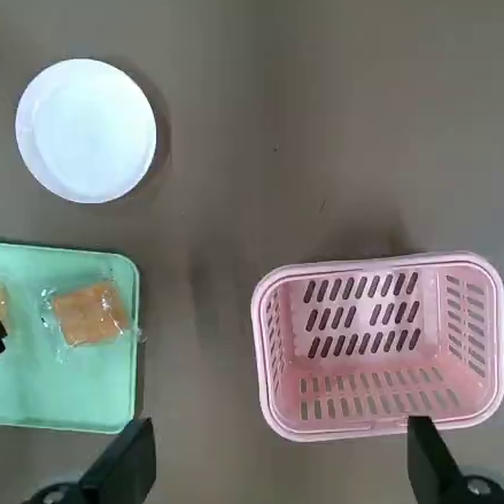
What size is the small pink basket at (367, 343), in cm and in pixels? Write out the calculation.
Actual span ≈ 27.7 cm
Edges: (256, 357), (503, 337)
Span in pixels = √((503 − 256)² + (357 − 337)²) = 248 px
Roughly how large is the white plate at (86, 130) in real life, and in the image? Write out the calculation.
Actual span ≈ 18.4 cm
Edges: (85, 60), (85, 202)
Span in pixels = 202 − 60 = 142 px
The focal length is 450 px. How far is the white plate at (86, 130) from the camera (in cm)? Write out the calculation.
Distance from the camera = focal length × actual span ÷ span in pixels = 450 × 18.4 ÷ 142 = 58.3 cm
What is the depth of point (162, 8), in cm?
57.6
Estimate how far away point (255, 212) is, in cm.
61.5
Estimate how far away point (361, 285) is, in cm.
63.2
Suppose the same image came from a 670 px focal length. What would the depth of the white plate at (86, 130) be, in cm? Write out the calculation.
Distance from the camera = focal length × actual span ÷ span in pixels = 670 × 18.4 ÷ 142 = 86.8 cm
